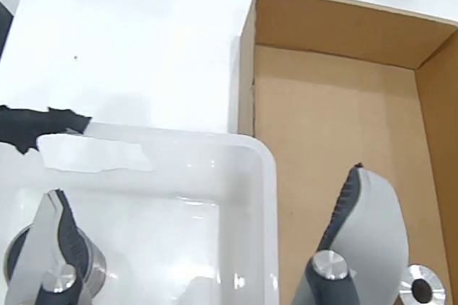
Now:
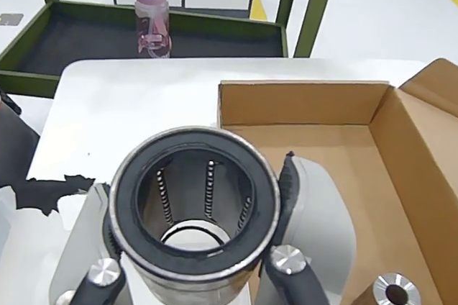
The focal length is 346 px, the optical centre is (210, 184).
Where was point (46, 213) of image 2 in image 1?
[21, 150]
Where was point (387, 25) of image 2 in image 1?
out of view
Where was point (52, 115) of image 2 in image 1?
out of view
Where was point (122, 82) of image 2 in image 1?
out of view
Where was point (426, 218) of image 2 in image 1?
out of view
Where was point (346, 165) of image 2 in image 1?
[381, 117]
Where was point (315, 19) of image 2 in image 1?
out of view
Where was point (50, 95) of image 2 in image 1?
out of view
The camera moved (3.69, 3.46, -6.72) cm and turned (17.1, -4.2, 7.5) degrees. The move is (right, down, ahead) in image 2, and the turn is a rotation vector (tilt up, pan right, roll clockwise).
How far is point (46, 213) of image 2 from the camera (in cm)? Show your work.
In image 1: (21, 150)
Lens distortion: small
Without the rotation = (21, 150) rotated by (-17.1, 4.2, -7.5) degrees = (52, 277)
Shift in y = 277 - 213 = 64 px
Pixels from centre = 277 - 184 = 93 px
Depth = (focal length * move down - pixels from centre * move ahead) / shift = (346 * 3.46 - 93 * (-6.72)) / 64 = (1197.16 - (-624.96)) / 64 = 1822.12 / 64 = 28.5 cm
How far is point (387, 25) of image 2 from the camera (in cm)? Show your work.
In image 1: out of view, so can't triangulate
Estimated depth: about 190.6 cm
